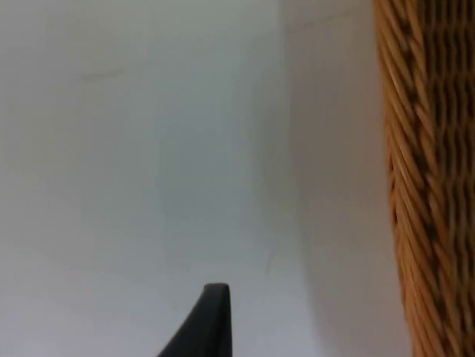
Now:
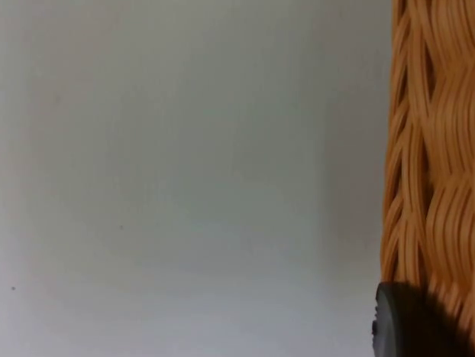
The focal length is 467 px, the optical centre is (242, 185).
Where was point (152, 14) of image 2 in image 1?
[241, 347]
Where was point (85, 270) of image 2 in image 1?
out of view
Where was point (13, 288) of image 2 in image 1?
out of view
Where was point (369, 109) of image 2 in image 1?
out of view
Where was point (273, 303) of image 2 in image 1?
out of view
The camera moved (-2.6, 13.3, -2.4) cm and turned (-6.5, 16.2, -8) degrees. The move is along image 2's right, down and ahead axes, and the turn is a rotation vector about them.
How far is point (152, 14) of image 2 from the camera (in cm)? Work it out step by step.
Match in image 1: (241, 347)
Lens distortion: small
Without the rotation = (241, 347) rotated by (6.5, -16.2, 8) degrees = (88, 285)
Parallax in y = 285 - 14 = 271 px
Pixels from centre = 285 - 185 = 100 px
Depth = (focal length * move down - pixels from centre * move ahead) / parallax = (467 * 13.3 - 100 * (-2.4)) / 271 = (6211.1 - (-240)) / 271 = 6451.1 / 271 = 23.8 cm
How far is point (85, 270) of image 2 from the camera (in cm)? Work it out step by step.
Match in image 1: out of view, so can't triangulate
Estimated depth ~ 23.6 cm
